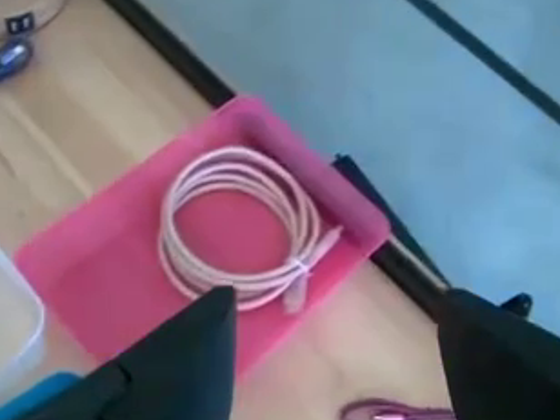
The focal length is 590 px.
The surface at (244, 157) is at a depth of 537 millimeters.
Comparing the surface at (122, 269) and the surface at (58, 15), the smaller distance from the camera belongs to the surface at (122, 269).
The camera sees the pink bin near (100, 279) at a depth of 509 millimeters.
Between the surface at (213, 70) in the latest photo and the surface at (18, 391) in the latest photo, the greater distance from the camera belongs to the surface at (213, 70) in the latest photo.
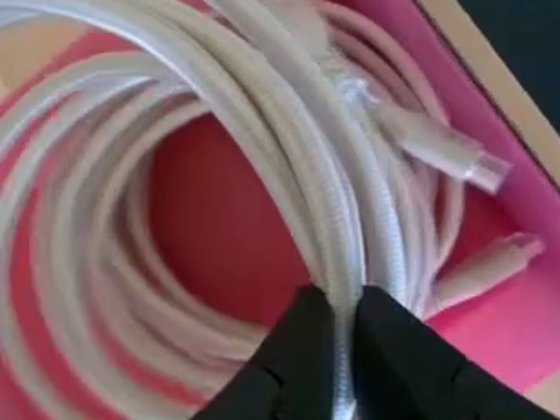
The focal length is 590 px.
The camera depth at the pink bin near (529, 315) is 206 millimeters.
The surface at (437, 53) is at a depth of 196 millimeters.
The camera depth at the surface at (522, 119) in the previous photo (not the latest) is 1813 millimeters.
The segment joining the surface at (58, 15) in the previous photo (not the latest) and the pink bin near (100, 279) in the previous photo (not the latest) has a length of 299 millimeters.
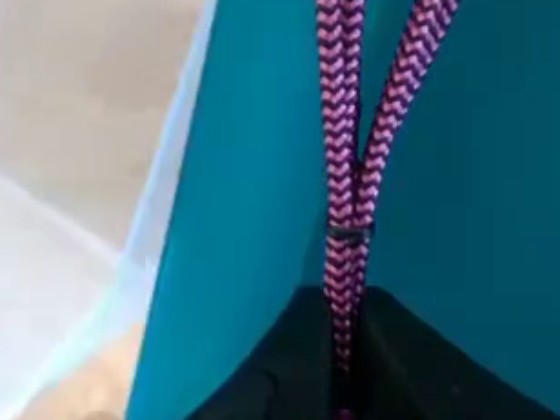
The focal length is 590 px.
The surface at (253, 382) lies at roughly 70 millimeters from the camera.
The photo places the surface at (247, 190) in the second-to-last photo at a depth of 261 millimeters.
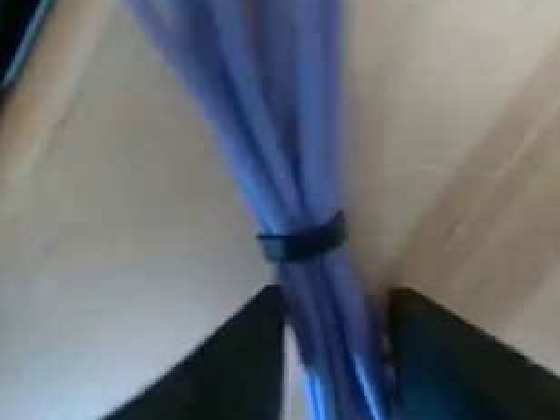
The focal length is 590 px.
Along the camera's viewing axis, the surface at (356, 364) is 101 millimeters out.
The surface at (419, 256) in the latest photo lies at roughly 107 millimeters from the camera.
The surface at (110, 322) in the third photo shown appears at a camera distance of 227 millimeters.
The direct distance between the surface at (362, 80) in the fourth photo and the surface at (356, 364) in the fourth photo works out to 48 millimeters.
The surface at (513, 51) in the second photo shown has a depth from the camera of 577 millimeters.
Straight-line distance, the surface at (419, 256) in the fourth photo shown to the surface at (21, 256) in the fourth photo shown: 74 millimeters.
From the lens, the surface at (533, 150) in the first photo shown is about 1769 millimeters away.
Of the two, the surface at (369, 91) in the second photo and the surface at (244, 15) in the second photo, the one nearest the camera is the surface at (244, 15) in the second photo.
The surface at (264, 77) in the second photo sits 105 millimeters from the camera.
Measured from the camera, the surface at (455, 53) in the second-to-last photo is 150 millimeters away.
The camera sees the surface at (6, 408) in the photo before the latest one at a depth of 264 millimeters.
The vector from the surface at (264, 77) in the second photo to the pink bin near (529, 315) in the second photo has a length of 148 millimeters.
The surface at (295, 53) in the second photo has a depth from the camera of 110 millimeters.
